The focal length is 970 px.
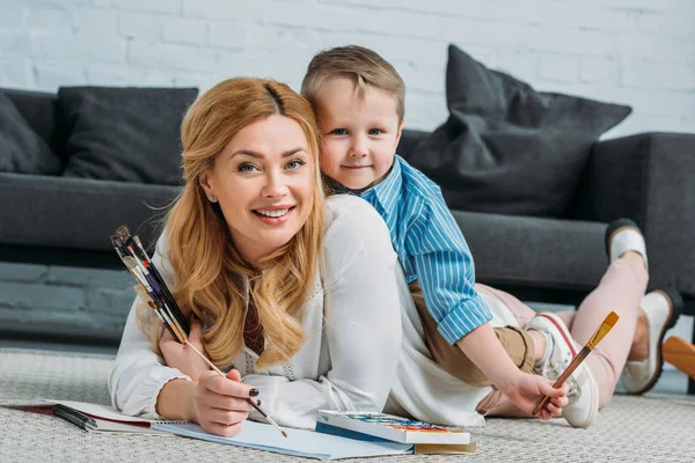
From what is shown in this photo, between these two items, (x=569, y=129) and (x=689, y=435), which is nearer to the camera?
(x=689, y=435)

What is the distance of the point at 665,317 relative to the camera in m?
2.19

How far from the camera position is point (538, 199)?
277 centimetres

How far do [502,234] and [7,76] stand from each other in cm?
180

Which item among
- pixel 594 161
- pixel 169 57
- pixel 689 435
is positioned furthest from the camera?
pixel 169 57

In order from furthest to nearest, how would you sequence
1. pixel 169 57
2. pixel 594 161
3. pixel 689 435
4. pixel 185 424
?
pixel 169 57 → pixel 594 161 → pixel 689 435 → pixel 185 424

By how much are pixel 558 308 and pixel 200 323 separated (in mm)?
2118

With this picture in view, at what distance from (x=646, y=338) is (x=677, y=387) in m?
0.73

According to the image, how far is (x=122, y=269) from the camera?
2607mm

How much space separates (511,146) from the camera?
9.16 feet

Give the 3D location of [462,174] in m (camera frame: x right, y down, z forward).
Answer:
(0.32, -0.16, 2.72)

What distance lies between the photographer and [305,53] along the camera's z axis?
3.33 m

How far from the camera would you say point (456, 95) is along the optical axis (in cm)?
290

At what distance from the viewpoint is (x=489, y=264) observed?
7.90ft

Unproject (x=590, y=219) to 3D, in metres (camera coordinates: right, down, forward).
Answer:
(0.69, -0.03, 2.73)

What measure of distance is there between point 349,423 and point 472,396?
1.25 ft

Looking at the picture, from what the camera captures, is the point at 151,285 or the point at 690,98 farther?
the point at 690,98

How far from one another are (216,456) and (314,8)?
245cm

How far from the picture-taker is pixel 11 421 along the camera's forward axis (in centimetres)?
121

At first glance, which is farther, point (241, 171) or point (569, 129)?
point (569, 129)

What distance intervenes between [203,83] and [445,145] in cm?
94

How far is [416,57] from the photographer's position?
11.0ft

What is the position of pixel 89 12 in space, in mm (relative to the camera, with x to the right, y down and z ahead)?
(-860, -733, 3232)
